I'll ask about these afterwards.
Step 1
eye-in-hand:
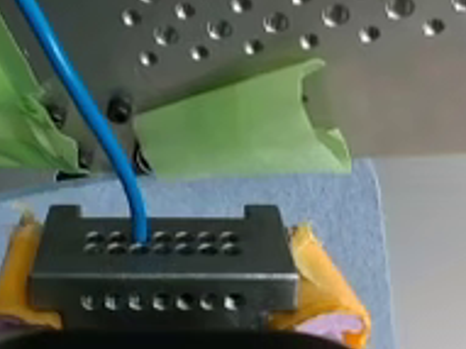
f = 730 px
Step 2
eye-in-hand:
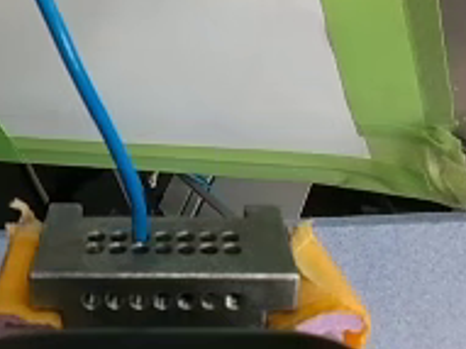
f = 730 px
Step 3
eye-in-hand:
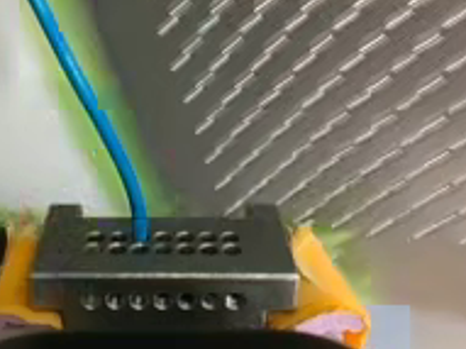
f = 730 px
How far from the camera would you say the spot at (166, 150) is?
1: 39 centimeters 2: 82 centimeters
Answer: 1: 39 centimeters
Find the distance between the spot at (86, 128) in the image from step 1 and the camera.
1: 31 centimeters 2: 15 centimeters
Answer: 1: 31 centimeters
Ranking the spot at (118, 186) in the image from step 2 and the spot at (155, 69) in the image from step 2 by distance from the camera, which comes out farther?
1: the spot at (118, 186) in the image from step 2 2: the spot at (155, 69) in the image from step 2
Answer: 1: the spot at (118, 186) in the image from step 2
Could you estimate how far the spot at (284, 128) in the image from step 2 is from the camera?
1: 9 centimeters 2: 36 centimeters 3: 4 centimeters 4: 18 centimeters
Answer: 2: 36 centimeters
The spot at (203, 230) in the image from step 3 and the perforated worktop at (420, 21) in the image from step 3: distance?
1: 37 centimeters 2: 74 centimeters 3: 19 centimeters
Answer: 3: 19 centimeters
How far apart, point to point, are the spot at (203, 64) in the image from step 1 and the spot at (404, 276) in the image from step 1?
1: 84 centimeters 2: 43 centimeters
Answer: 2: 43 centimeters
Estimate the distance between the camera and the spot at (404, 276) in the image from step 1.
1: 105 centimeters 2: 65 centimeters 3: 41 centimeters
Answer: 2: 65 centimeters
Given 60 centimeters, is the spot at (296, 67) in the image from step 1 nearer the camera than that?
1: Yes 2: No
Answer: 1: Yes
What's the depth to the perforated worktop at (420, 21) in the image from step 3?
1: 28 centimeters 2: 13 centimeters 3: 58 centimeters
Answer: 1: 28 centimeters
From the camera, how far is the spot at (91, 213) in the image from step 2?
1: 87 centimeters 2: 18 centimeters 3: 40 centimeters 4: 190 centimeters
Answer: 1: 87 centimeters
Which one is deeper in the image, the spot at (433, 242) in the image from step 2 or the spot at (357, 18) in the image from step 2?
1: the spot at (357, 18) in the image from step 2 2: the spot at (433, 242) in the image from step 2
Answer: 2: the spot at (433, 242) in the image from step 2
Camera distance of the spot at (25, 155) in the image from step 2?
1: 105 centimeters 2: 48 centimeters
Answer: 2: 48 centimeters
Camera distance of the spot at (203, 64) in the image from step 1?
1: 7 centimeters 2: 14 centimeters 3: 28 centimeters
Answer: 3: 28 centimeters
